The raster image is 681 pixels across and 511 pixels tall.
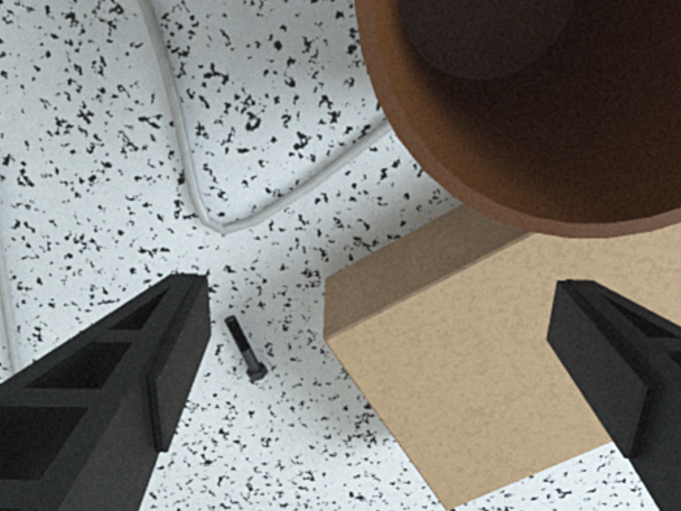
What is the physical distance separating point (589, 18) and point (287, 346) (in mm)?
160

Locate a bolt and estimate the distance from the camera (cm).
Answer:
[246, 351], 23.2 cm

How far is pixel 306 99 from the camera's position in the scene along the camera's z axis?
0.20 meters

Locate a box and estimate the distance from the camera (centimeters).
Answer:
[485,321], 18.2 centimeters

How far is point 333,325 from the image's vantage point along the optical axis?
0.19 m

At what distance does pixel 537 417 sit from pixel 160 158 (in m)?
0.16

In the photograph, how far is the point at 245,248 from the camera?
0.22 m

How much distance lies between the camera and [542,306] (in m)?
0.18

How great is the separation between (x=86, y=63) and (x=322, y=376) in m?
0.15

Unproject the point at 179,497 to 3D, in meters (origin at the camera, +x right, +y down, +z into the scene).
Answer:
(-0.077, 0.114, 0.273)

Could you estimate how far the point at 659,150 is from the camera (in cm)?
12.3

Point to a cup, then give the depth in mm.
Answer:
(613, 64), 155 mm

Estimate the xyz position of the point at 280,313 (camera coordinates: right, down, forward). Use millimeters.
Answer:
(-24, 23, 232)

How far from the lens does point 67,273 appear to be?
22.4 centimetres

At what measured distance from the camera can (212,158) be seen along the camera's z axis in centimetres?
20.5

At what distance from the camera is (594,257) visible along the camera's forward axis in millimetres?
173
